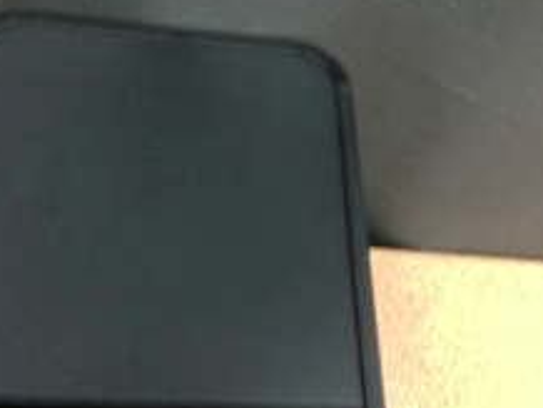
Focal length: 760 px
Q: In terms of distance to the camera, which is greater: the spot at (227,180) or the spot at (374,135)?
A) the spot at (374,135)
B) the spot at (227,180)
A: A)
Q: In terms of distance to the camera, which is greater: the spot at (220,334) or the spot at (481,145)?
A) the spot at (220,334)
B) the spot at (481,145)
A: B)
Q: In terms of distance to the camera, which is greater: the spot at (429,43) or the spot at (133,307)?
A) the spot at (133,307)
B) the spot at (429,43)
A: B)
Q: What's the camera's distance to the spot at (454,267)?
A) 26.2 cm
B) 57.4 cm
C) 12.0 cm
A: B)
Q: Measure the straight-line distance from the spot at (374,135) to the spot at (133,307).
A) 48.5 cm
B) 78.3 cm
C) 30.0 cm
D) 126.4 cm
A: C)
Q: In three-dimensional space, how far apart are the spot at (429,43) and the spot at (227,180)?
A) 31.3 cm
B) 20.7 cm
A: B)
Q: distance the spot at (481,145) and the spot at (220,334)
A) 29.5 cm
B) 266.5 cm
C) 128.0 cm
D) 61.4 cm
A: A)
